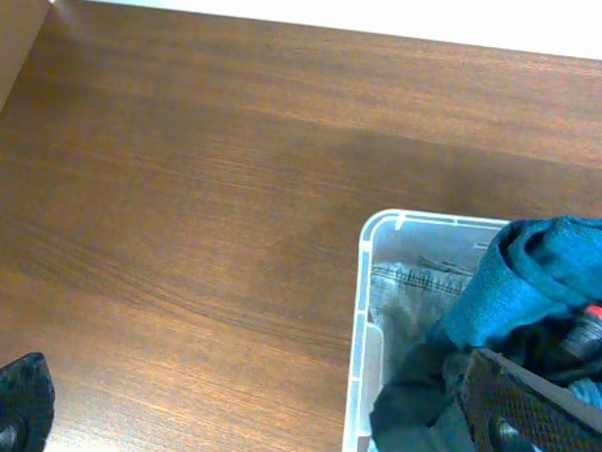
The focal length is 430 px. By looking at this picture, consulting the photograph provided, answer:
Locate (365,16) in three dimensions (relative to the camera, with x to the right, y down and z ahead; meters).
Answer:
(0.083, -0.272, 0.558)

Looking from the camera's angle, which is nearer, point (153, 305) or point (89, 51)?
point (153, 305)

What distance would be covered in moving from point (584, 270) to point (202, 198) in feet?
1.28

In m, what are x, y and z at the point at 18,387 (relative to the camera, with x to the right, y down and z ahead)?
(-0.055, 0.031, 0.078)

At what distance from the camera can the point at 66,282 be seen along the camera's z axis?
505 mm

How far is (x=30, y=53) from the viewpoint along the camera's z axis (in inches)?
24.16

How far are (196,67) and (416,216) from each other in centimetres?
39.0

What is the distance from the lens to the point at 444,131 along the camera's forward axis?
53.0cm

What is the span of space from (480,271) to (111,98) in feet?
1.70

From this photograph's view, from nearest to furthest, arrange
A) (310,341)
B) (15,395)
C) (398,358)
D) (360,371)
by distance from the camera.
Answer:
(15,395), (360,371), (398,358), (310,341)

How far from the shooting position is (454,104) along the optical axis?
0.54 meters

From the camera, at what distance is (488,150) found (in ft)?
1.70

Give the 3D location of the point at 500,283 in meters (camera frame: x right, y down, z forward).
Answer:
(0.138, 0.040, 0.308)

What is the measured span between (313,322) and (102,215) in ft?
0.98

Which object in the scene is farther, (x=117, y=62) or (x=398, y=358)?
(x=117, y=62)

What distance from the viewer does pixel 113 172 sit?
0.54 meters

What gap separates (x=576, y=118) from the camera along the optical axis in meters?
0.52

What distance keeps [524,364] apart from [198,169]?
40.2 cm

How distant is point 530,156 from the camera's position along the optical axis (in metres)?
0.51

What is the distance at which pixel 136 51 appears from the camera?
598mm

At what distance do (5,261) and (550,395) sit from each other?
2.019 feet

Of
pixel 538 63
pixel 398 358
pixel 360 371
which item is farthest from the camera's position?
pixel 538 63
